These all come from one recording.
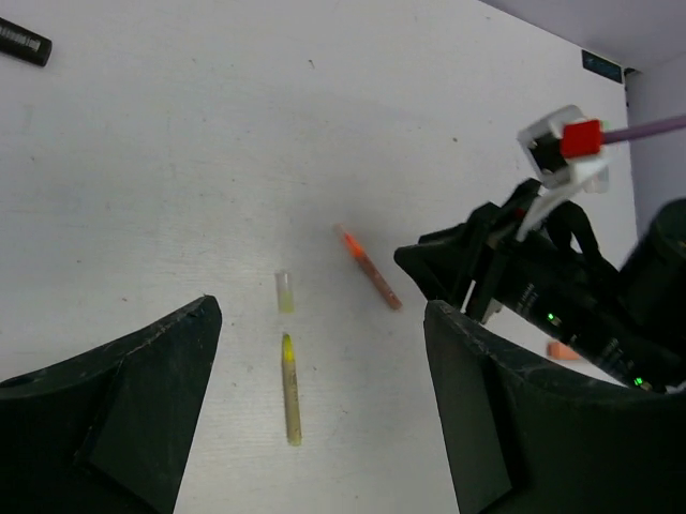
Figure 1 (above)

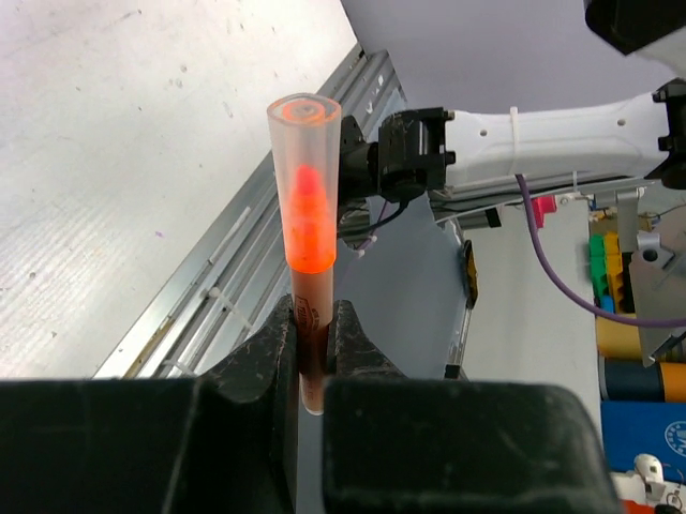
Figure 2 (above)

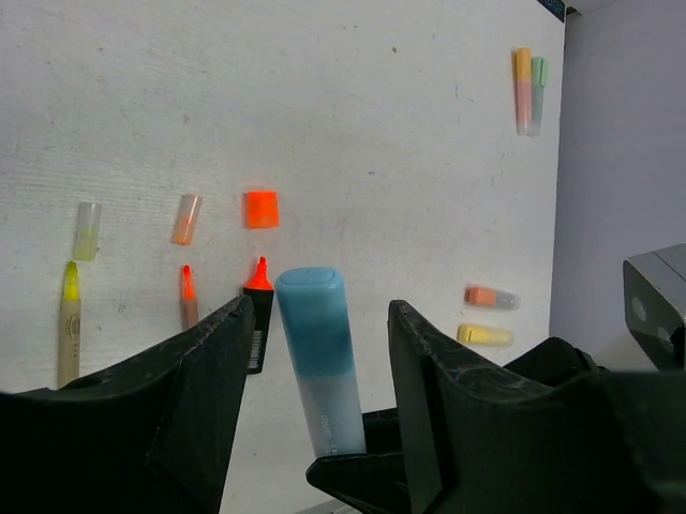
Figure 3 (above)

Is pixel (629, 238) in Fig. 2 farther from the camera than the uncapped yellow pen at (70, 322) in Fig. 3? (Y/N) Y
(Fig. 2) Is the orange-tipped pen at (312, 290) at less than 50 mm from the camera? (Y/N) N
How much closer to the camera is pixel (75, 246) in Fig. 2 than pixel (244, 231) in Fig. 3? 93 mm
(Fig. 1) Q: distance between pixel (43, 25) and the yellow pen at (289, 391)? ~387 mm
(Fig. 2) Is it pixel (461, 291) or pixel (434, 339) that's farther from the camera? Pixel (461, 291)
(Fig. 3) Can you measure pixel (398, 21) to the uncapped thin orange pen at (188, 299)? ~370 mm
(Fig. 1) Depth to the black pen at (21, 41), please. ~333 mm
